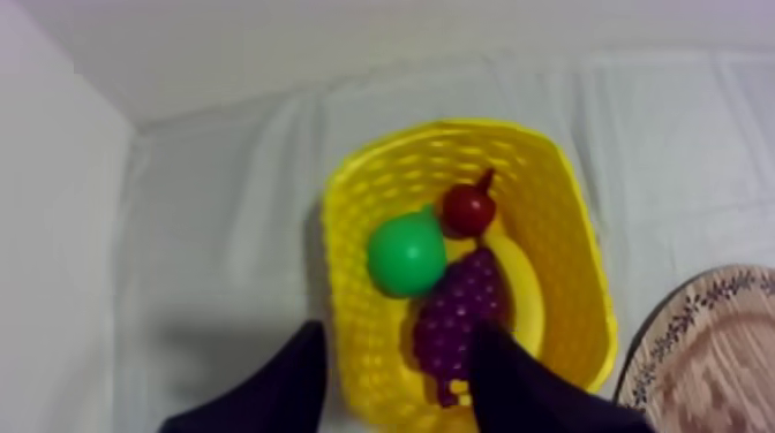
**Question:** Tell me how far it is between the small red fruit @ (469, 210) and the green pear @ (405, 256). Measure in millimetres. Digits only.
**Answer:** 74

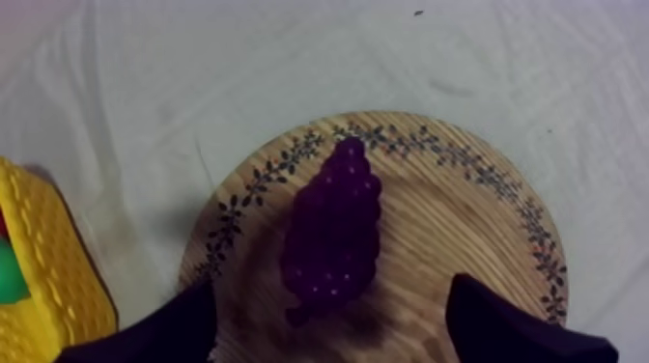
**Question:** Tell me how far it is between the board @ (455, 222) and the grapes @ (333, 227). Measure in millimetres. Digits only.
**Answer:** 96

